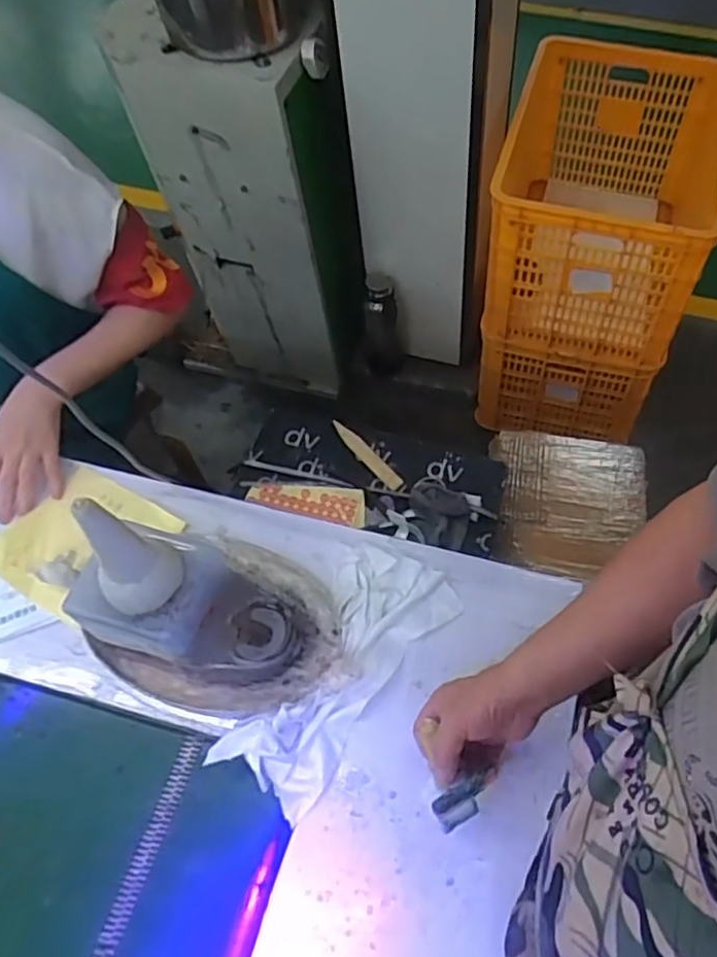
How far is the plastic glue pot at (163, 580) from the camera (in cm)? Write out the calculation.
Edges: (73, 517), (240, 577)
True span ≈ 16.8 cm
Span in pixels = √((240 - 73)² + (577 - 517)²) = 177 px
Focal length ≈ 660 px
Distance = focal length × true span / span in pixels = 660 × 16.8 / 177 = 62.6 cm
